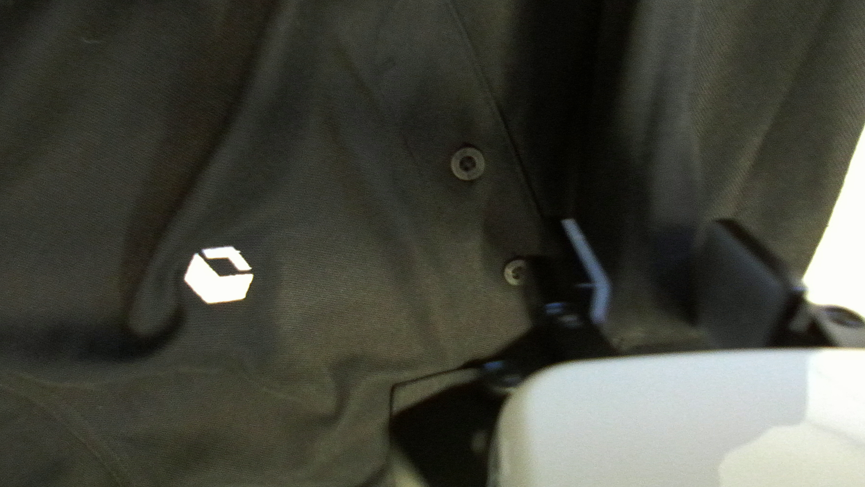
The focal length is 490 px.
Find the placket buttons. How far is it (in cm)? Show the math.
Location: (468, 164)
Edge pixels: (450, 164), (484, 164)
Size in pixels = 484 − 450 = 34 px
Real size ≈ 1.2 cm
Distance from the camera = focal length × real size ÷ size in pixels = 490 × 1.2 ÷ 34 = 17.3 cm
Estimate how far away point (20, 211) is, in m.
0.16
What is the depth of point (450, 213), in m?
0.18
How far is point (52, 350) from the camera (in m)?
0.18
